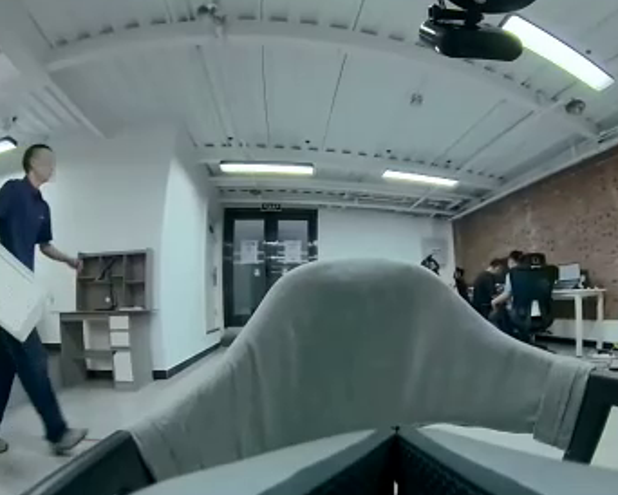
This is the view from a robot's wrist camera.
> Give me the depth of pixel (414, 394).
Approximately 32.5 cm
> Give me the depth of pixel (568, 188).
Approximately 262.3 cm
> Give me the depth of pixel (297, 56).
Approximately 235.0 cm
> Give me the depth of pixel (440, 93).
Approximately 253.6 cm
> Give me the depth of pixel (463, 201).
Approximately 459.5 cm
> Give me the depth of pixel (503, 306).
Approximately 238.9 cm
